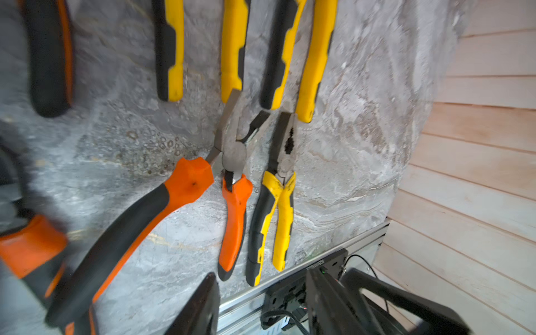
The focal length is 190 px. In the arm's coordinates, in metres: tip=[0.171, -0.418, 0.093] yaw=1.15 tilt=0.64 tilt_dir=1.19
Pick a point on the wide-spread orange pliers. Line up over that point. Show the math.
Wide-spread orange pliers: pixel (233, 157)
Going straight down, the gripper lands at: (205, 203)
Gap right in the image ≈ 0.017 m
Gap up in the image ≈ 0.038 m
Image right, in the arm's axes = (cos(yaw), sin(yaw)) = (cos(1.15), sin(1.15)) = (0.408, 0.913)
Image up, in the arm's axes = (-sin(yaw), cos(yaw)) = (-0.913, 0.408)
Move = gap right * image right + gap up * image up = 0.017 * (0.408, 0.913) + 0.038 * (-0.913, 0.408) = (-0.028, 0.031) m
Goal = tip + move = (0.171, -0.418) + (-0.028, 0.031) = (0.143, -0.387) m
Length of the move = sqrt((-0.028)^2 + 0.031^2) = 0.042 m
Already lined up (within 0.02 m)? 0.042 >= 0.02, so no
